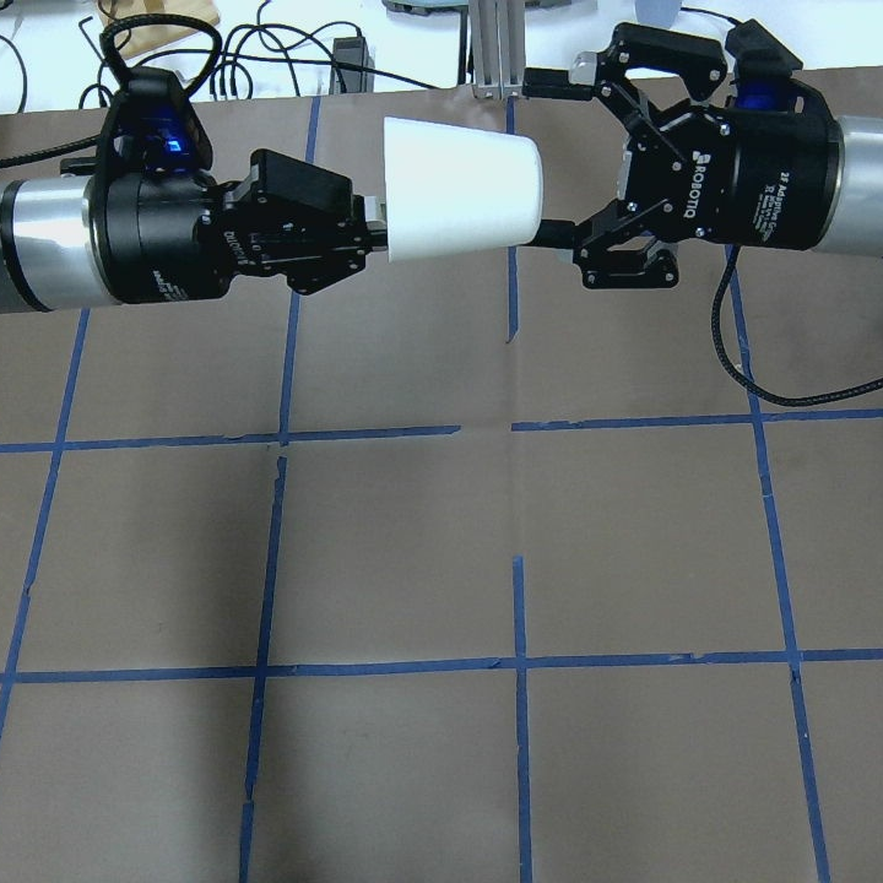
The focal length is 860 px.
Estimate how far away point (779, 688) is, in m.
0.766
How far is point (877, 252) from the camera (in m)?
0.483
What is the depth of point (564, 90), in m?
0.453
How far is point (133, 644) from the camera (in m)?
0.807
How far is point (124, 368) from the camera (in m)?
0.942
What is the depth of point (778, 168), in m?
0.455
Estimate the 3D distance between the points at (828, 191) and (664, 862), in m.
0.547
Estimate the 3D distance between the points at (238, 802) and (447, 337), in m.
0.498
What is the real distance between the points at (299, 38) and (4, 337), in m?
0.591
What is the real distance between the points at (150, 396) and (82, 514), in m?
0.142
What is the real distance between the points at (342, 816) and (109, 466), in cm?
43.0
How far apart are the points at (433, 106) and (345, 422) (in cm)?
44.3
